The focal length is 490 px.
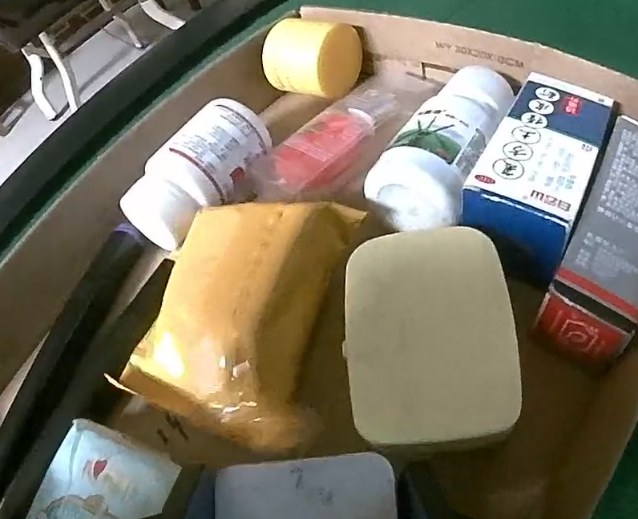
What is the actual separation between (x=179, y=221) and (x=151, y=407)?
0.200 ft

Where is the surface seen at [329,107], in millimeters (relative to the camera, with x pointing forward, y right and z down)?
(209, 5, -66)

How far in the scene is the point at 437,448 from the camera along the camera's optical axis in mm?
105

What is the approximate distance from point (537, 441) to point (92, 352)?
0.144m

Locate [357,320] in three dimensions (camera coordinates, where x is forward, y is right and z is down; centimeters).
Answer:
(11.9, 0.9, 1.5)

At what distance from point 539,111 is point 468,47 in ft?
0.187

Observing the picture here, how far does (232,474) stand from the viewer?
0.104m

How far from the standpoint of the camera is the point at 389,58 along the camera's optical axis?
20.9cm

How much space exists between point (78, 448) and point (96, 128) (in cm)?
20.7

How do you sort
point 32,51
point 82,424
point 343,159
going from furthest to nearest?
1. point 32,51
2. point 343,159
3. point 82,424

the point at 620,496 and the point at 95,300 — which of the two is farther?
the point at 95,300

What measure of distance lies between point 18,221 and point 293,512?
0.748 feet

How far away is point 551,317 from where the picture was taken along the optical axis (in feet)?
0.385

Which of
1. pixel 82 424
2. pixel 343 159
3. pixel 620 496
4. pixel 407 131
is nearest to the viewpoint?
pixel 620 496

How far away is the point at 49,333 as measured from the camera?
174mm

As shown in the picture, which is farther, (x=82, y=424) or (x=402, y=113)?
(x=402, y=113)

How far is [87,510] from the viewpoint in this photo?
0.100 metres

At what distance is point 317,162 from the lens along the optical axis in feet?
0.579

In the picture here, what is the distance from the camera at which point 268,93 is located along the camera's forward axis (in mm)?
225

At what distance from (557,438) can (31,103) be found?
2.612 meters

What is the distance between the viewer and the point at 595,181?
0.123m

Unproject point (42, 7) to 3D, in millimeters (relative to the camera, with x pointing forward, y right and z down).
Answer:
(1132, -767, -771)
